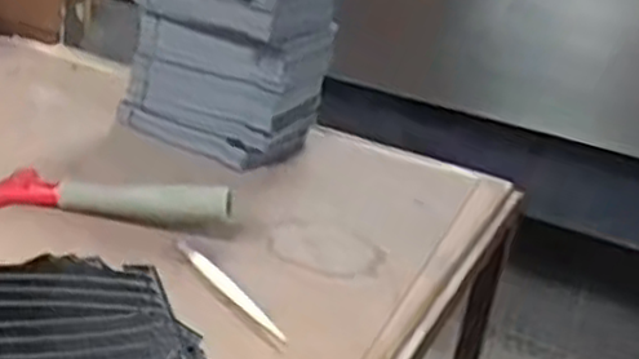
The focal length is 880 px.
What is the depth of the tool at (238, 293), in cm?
63.1
